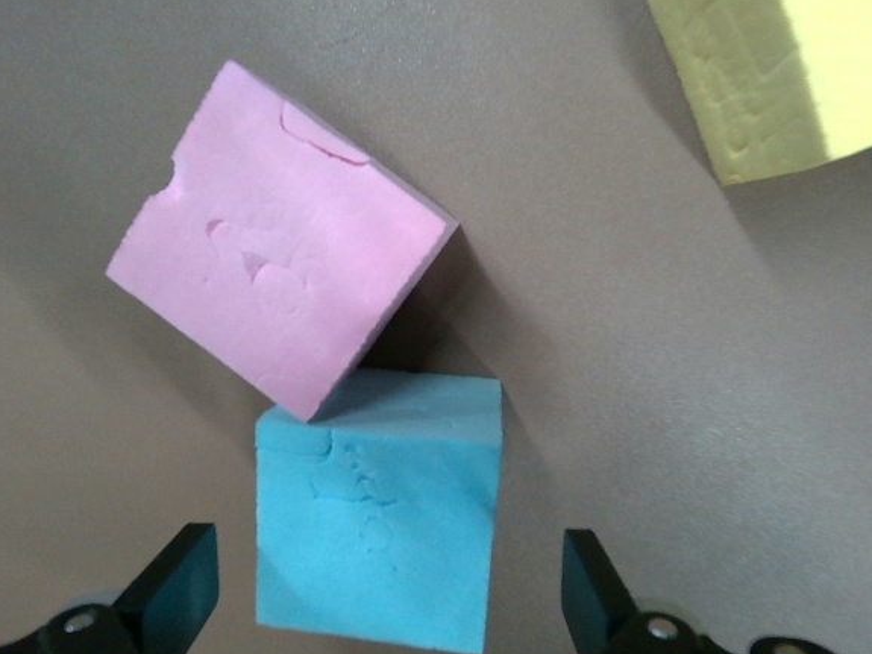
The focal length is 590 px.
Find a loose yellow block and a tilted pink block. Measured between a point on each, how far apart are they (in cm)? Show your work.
Loose yellow block: pixel (787, 58), depth ≈ 11.8 cm
Tilted pink block: pixel (279, 240), depth ≈ 13.7 cm
Offset across the image ≈ 11.3 cm
Depth offset = 13.7 − 11.8 = 1.9 cm
Straight-line distance = √(offset across the image² + depth offset²) = √(11.3² + 1.9²) = 11.5 cm
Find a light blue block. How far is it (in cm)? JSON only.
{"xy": [379, 521], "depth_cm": 14.8}
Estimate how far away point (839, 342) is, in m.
0.182
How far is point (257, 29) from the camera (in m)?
0.186
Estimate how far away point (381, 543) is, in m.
0.149
